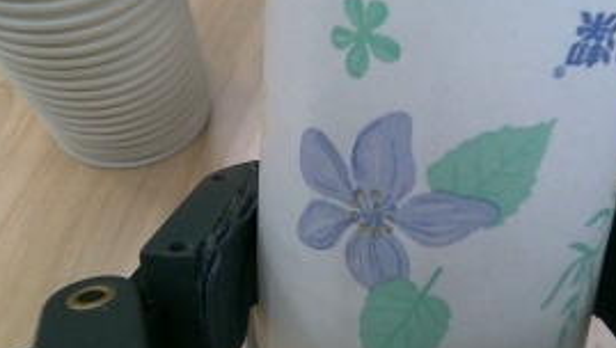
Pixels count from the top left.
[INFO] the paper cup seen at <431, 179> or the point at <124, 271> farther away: The point at <124, 271>.
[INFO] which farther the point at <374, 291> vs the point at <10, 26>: The point at <10, 26>.
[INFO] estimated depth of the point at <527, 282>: 2.5 inches.
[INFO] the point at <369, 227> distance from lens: 2.6 inches.
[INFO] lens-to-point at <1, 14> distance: 6.1 inches.
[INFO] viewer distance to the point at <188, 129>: 9.0 inches.
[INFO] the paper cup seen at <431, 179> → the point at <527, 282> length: 0.8 inches.
